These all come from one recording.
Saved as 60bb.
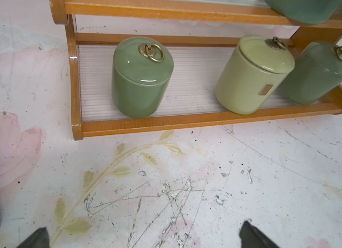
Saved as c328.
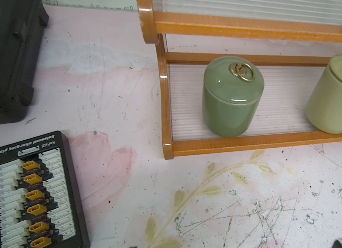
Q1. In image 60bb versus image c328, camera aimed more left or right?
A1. Right.

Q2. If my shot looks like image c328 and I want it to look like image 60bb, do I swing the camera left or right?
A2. Right.

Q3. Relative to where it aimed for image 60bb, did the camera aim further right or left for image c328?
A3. Left.

